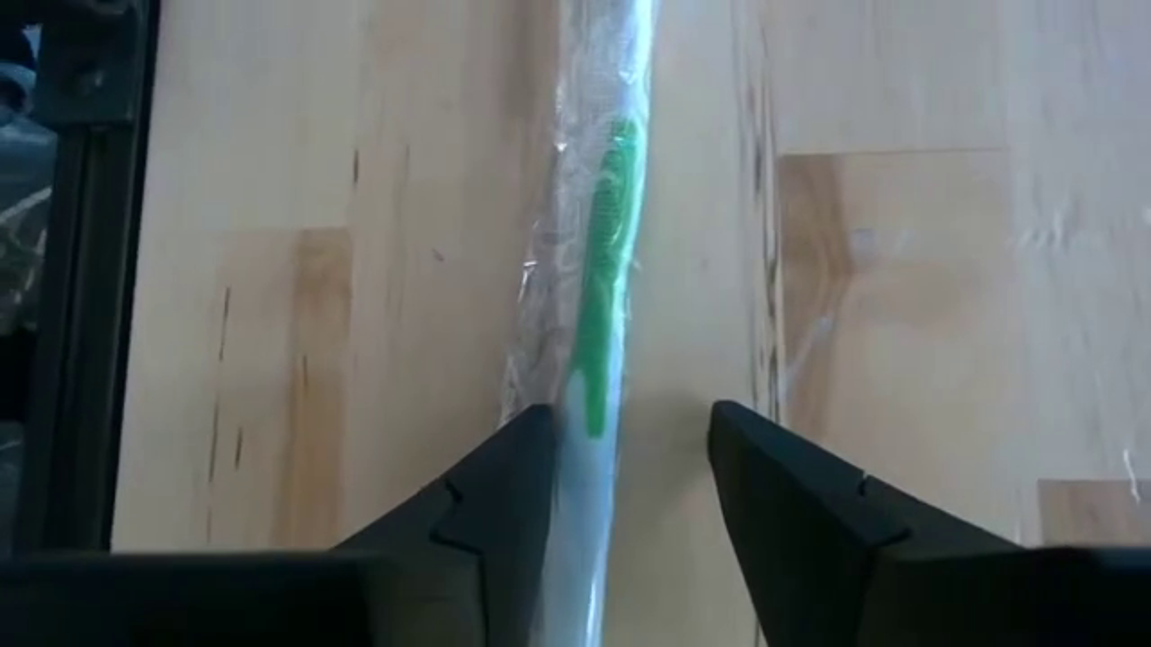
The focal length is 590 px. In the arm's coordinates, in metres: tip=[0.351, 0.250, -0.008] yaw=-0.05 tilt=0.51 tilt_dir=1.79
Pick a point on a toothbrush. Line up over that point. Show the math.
Toothbrush: at (603, 270)
Spot straight below the gripper: (643, 422)
Gap right in the picture ~ -0.006 m
Gap up in the picture ~ 0.026 m
Picture right, in the arm's axes = (cos(yaw), sin(yaw)) = (cos(-0.05), sin(-0.05)) = (0.999, -0.050)
Picture up, in the arm's axes = (-sin(yaw), cos(yaw)) = (0.050, 0.999)
Move = gap right * picture right + gap up * picture up = -0.006 * (0.999, -0.050) + 0.026 * (0.050, 0.999) = (-0.005, 0.026) m
New position = tip + move = (0.351, 0.250) + (-0.005, 0.026) = (0.346, 0.276) m
Length of the move = sqrt((-0.005)**2 + 0.026**2) = 0.026 m
Already lined up (within 0.02 m)? 0.026 >= 0.02, so no
